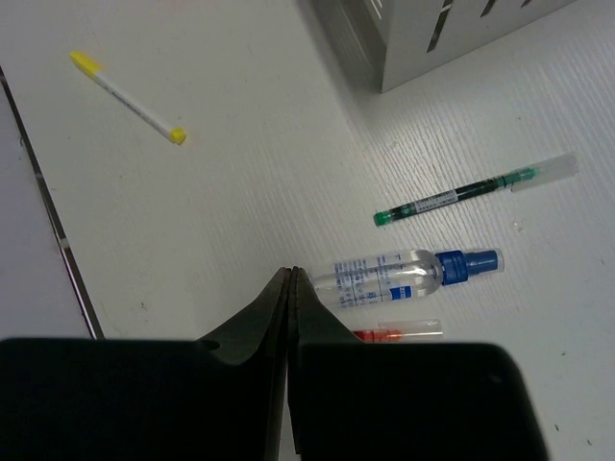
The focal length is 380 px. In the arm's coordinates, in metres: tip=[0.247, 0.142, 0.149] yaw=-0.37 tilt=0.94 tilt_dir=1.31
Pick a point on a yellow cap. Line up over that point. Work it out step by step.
Yellow cap: at (86, 64)
Spot straight below the gripper: (324, 265)
Error right in the image ~ -0.200 m
Error up in the image ~ 0.166 m
Image right, in the arm's axes = (cos(yaw), sin(yaw)) = (cos(-0.37), sin(-0.37)) = (0.932, -0.362)
Image up, in the arm's axes = (-sin(yaw), cos(yaw)) = (0.362, 0.932)
Move = error right * image right + error up * image up = -0.200 * (0.932, -0.362) + 0.166 * (0.362, 0.932) = (-0.126, 0.227) m
New position = tip + move = (0.247, 0.142) + (-0.126, 0.227) = (0.121, 0.369) m
Distance to move = sqrt((-0.126)**2 + 0.227**2) = 0.260 m
Lined up to begin with (within 0.02 m)? 0.260 >= 0.02, so no
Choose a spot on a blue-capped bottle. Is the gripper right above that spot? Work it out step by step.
Blue-capped bottle: at (400, 276)
Spot straight below the gripper: (324, 265)
Error right in the image ~ 0.053 m
Error up in the image ~ -0.005 m
Image right, in the arm's axes = (cos(yaw), sin(yaw)) = (cos(-0.37), sin(-0.37)) = (0.932, -0.362)
Image up, in the arm's axes = (-sin(yaw), cos(yaw)) = (0.362, 0.932)
Move = error right * image right + error up * image up = 0.053 * (0.932, -0.362) + (-0.005) * (0.362, 0.932) = (0.048, -0.024) m
New position = tip + move = (0.247, 0.142) + (0.048, -0.024) = (0.295, 0.118) m
Distance to move = sqrt(0.048**2 + (-0.024)**2) = 0.054 m
Lined up (within 0.02 m)? 0.054 >= 0.02, so no
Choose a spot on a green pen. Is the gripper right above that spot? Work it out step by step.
Green pen: at (560, 167)
Spot straight below the gripper: (324, 265)
Error right in the image ~ 0.163 m
Error up in the image ~ 0.070 m
Image right, in the arm's axes = (cos(yaw), sin(yaw)) = (cos(-0.37), sin(-0.37)) = (0.932, -0.362)
Image up, in the arm's axes = (-sin(yaw), cos(yaw)) = (0.362, 0.932)
Move = error right * image right + error up * image up = 0.163 * (0.932, -0.362) + 0.070 * (0.362, 0.932) = (0.177, 0.006) m
New position = tip + move = (0.247, 0.142) + (0.177, 0.006) = (0.424, 0.148) m
Distance to move = sqrt(0.177**2 + 0.006**2) = 0.177 m
Lined up (within 0.02 m)? 0.177 >= 0.02, so no
